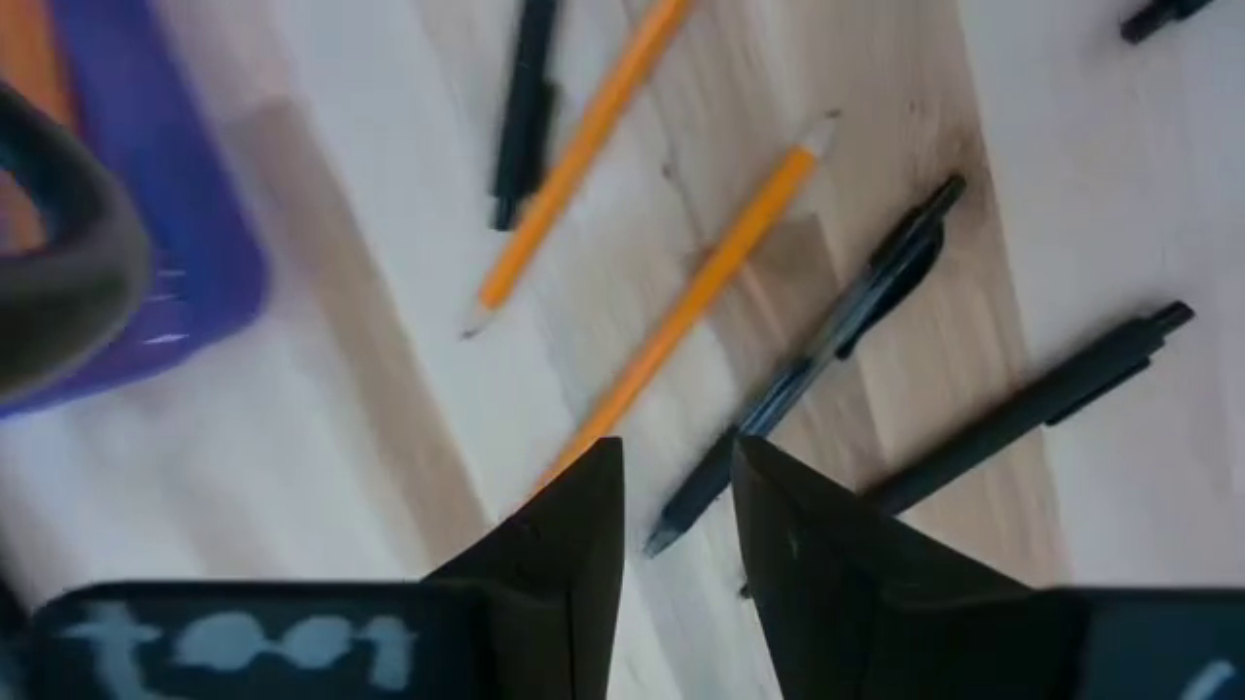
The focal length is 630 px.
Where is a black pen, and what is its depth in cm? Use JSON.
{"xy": [901, 263], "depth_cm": 16.6}
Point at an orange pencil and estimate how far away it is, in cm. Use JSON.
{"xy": [781, 191], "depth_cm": 16.9}
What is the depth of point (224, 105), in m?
0.192
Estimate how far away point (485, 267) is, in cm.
19.3
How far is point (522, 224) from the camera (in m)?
0.184
